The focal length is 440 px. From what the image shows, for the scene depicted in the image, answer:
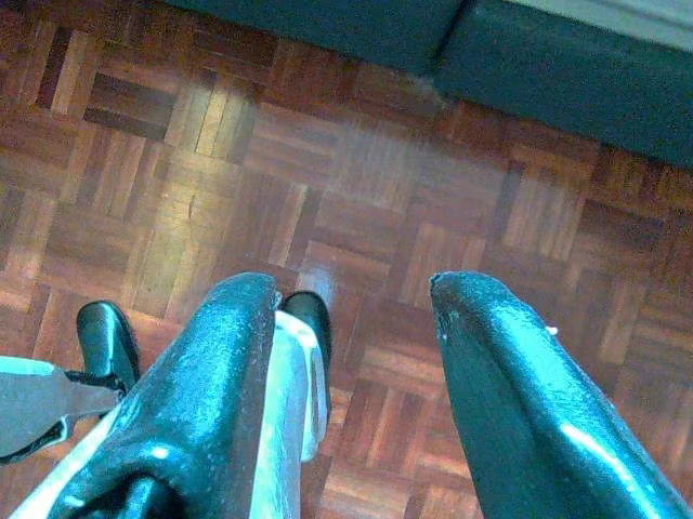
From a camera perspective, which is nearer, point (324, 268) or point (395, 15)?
point (395, 15)

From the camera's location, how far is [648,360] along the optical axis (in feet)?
2.191

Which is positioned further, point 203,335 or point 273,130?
point 273,130

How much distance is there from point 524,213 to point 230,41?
1.691 feet

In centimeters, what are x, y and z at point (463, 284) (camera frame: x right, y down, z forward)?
(2.3, 0.6, 8.6)

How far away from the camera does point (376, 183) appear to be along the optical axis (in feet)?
2.153

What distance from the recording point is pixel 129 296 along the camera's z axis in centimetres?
65.4

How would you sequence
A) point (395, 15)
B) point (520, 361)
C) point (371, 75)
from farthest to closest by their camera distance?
point (371, 75) → point (395, 15) → point (520, 361)

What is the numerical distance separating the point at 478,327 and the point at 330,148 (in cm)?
60.7

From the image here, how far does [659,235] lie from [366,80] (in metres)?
0.508

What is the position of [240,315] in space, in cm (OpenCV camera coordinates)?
(-1.8, 1.0, 7.1)

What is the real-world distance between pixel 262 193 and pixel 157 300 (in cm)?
22.7

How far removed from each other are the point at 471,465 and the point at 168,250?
650mm

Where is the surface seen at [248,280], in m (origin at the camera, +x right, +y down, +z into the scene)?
(-0.020, 0.005, 0.089)

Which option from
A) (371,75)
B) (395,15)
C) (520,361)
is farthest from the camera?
(371,75)

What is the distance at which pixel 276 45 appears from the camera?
647 mm

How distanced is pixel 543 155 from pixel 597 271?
199 mm

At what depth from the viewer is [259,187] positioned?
2.143 ft

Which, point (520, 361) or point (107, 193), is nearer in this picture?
point (520, 361)

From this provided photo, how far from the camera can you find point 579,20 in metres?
0.456

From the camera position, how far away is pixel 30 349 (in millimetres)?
664

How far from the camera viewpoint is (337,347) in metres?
0.669

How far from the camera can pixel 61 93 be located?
65.0 cm
